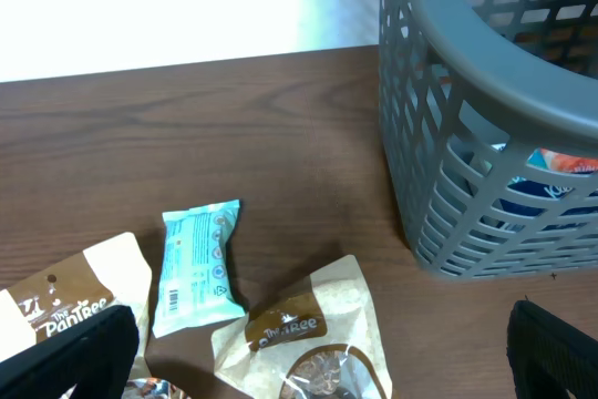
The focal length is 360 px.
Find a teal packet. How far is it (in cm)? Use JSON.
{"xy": [196, 303], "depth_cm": 32.8}
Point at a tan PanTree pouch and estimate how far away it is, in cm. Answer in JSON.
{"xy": [299, 350], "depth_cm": 28.7}
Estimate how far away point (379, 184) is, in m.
0.417
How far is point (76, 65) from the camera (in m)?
0.537
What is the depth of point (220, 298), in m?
0.325
